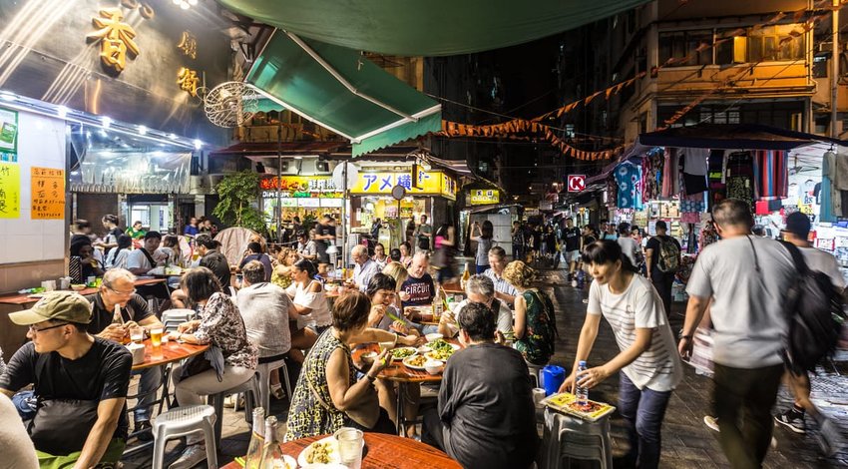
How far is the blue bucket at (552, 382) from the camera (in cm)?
454.3
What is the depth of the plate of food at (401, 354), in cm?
443.9
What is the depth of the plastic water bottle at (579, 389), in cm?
362.1
